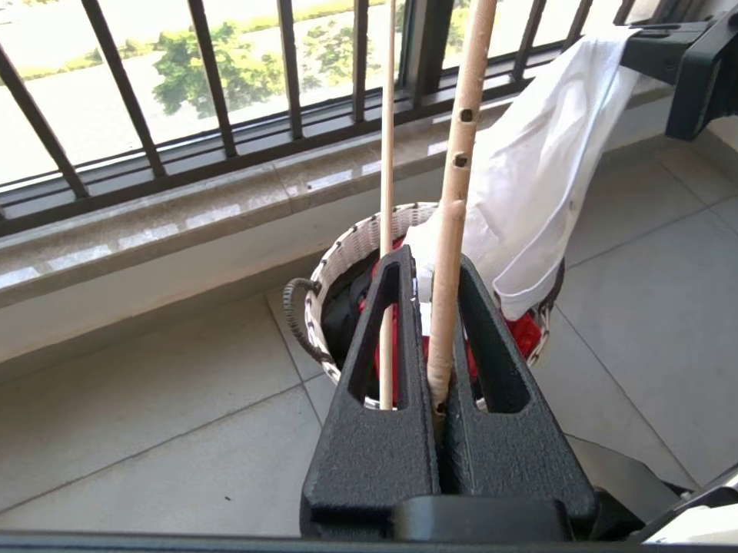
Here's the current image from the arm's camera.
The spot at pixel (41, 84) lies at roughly 76.1 cm from the camera.
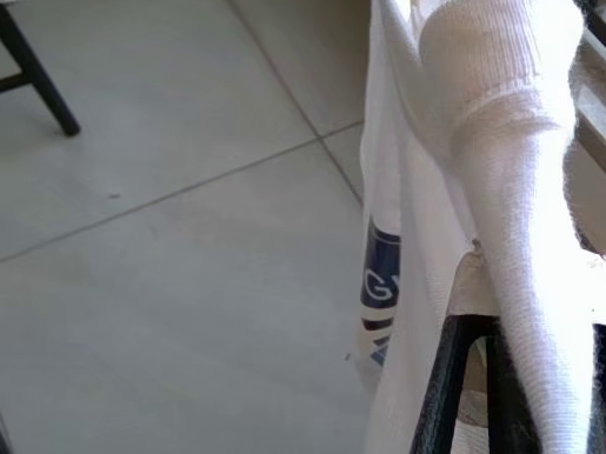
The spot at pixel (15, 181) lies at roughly 137.0 cm from the camera.
